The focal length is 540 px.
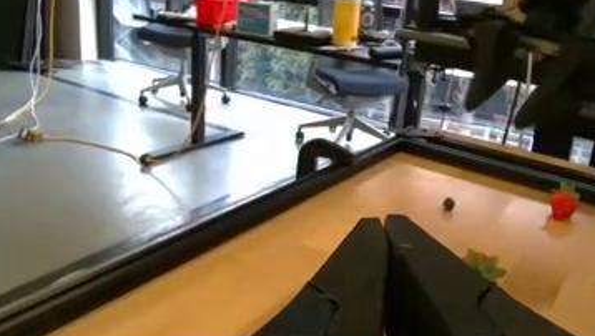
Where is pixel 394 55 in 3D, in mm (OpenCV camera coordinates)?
(377, -434, 2049)

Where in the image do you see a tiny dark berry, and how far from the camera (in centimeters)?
[451,202], 64.8 centimeters

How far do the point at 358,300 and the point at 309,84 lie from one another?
11.319 ft

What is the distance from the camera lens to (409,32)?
118.0 cm

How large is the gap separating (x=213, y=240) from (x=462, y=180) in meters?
0.389

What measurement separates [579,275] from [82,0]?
15.282 ft

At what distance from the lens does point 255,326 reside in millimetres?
415

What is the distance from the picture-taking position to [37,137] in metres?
3.071

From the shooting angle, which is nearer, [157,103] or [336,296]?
[336,296]

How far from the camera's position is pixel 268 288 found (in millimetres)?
466

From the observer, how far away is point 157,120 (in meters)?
3.581

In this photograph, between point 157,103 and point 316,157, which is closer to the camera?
point 316,157

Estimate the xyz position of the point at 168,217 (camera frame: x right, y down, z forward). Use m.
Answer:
(-0.549, 0.209, 2.360)

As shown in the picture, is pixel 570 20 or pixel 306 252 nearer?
pixel 570 20

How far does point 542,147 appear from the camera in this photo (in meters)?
1.056

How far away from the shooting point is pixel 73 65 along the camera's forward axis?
4.601m

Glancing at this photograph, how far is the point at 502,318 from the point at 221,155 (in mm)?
3081

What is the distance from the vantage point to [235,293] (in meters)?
0.455
